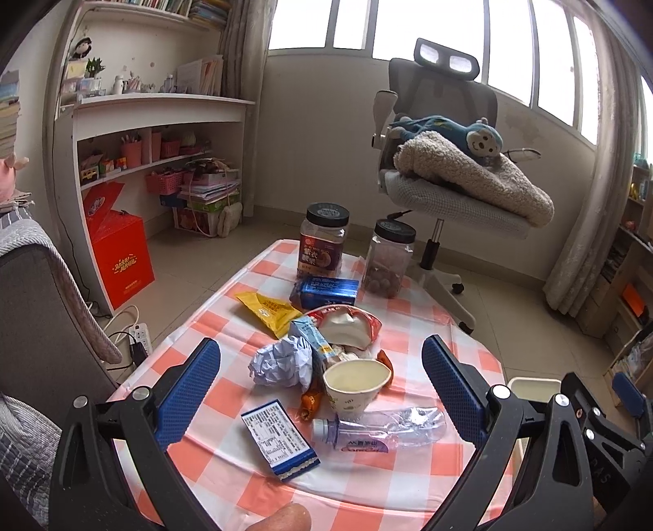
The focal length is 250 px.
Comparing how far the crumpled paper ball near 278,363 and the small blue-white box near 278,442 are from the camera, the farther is the crumpled paper ball.
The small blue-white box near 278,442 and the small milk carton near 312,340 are 15.6 centimeters apart.
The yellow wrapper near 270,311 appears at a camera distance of 47.3 centimeters.
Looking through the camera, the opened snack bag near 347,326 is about 38.8 centimeters away.
